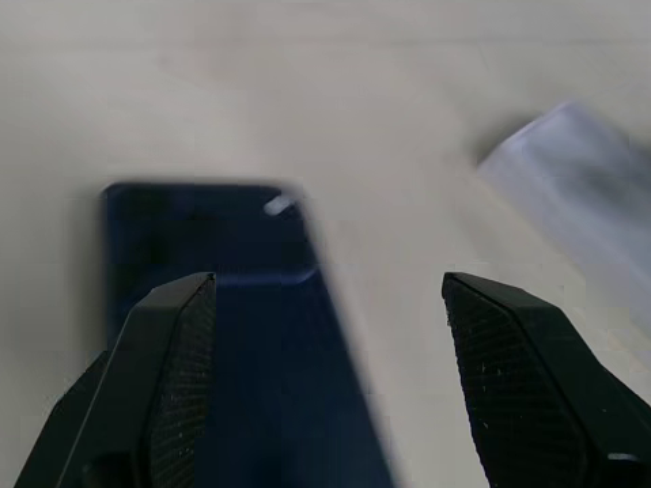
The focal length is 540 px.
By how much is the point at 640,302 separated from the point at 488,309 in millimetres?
225

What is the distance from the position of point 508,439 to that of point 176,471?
4.6cm

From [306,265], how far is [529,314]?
11.3 centimetres

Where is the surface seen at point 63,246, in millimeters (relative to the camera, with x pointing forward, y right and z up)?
(163, -83, -1)

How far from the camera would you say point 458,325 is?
0.10 meters

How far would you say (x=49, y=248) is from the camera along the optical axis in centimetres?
16.0

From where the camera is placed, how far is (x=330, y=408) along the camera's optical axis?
15.9cm

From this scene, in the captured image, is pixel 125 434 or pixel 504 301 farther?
pixel 504 301

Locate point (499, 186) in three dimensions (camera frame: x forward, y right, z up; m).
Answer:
(0.277, 0.087, 0.029)

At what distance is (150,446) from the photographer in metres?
0.06

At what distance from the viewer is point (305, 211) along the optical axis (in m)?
0.21

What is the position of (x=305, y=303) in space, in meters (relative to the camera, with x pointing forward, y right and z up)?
(0.177, -0.007, -0.020)

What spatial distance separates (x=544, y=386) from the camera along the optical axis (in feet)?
0.23

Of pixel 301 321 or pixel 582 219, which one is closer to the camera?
pixel 301 321

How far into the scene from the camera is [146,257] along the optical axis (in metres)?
0.16

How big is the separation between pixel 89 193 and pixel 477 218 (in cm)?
17.2

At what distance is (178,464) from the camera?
6.9 centimetres

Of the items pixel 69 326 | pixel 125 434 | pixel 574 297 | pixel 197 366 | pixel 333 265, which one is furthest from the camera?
pixel 574 297

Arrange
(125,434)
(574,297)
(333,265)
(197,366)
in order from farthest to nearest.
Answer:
(574,297) > (333,265) > (197,366) > (125,434)

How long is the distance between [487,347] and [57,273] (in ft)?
0.42

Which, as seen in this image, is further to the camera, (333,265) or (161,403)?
(333,265)

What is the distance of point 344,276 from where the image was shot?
0.20m
